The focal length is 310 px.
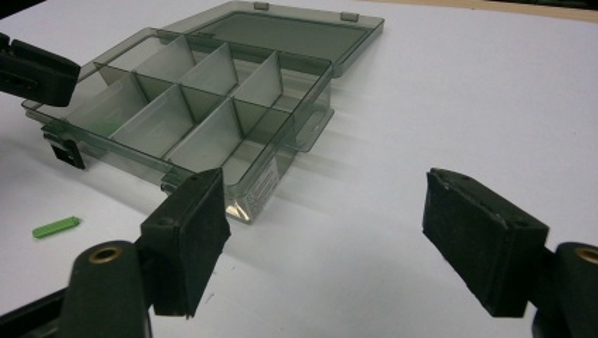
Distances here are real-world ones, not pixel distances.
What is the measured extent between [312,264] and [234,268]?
4.4 centimetres

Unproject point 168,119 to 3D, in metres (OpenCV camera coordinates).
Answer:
(-0.097, -0.037, 0.227)

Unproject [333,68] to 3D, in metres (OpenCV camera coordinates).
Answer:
(0.026, -0.074, 0.227)

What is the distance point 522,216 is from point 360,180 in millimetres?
138

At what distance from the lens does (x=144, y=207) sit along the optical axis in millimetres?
205

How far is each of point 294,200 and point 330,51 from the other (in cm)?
18.2

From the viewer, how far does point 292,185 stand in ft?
0.679

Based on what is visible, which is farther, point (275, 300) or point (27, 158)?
point (27, 158)

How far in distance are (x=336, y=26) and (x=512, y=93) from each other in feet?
0.625

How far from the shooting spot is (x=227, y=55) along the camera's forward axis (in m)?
0.264

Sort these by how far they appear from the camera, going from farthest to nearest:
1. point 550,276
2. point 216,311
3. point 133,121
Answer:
point 133,121 → point 216,311 → point 550,276

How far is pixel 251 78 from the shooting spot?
224mm

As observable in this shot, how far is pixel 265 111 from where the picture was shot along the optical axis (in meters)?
0.200

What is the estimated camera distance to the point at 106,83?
0.270 meters

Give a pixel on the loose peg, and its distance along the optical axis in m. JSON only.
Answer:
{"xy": [55, 227], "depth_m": 0.195}

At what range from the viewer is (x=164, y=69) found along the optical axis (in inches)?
10.60

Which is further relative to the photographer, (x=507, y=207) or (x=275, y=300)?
(x=275, y=300)

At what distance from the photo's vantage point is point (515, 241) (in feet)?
0.211
